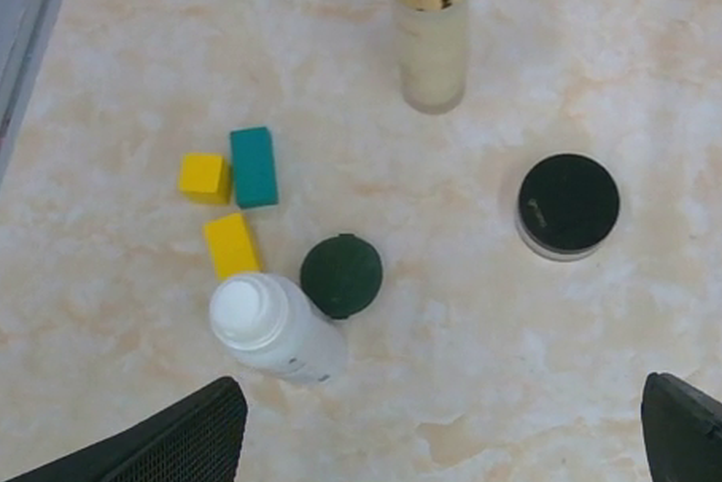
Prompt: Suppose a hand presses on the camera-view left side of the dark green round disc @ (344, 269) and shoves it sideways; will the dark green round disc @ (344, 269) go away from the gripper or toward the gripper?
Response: Toward the gripper

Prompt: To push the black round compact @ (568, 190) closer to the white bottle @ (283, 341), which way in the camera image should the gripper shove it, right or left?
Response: Left

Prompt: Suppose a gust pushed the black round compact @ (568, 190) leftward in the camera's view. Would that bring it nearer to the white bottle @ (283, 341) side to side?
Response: Yes

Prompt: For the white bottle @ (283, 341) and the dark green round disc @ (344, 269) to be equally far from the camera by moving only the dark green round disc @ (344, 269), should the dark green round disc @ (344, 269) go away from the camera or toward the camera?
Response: Toward the camera

